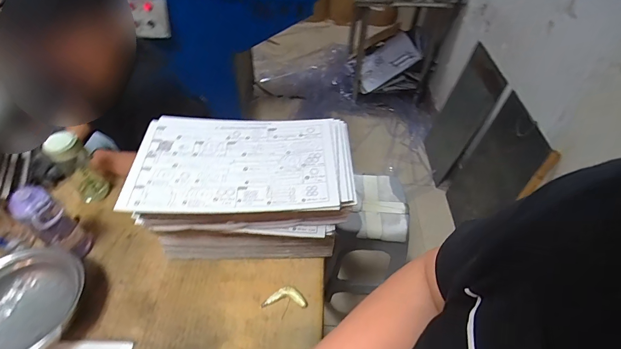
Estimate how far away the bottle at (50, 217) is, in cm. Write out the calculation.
Edges: (13, 192), (90, 251)
Physical span ≈ 21.4 cm
Span in pixels = √((90 − 13)² + (251 − 192)²) = 97 px
Focal length ≈ 330 px
Distance = focal length × physical span ÷ span in pixels = 330 × 21.4 ÷ 97 = 72.8 cm
